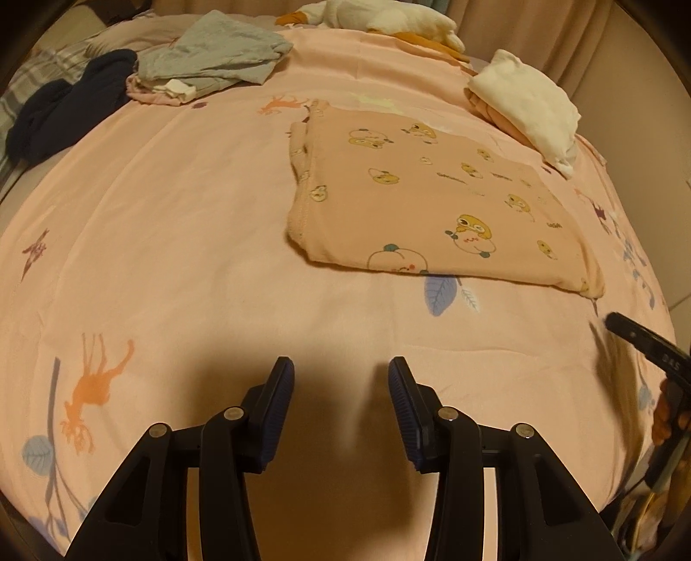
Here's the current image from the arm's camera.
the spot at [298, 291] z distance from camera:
0.15 m
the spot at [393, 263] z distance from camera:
0.16 m
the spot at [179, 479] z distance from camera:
0.05 m
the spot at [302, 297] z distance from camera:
0.15 m
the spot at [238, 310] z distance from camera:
0.14 m
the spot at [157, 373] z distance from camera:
0.11 m
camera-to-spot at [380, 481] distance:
0.10 m
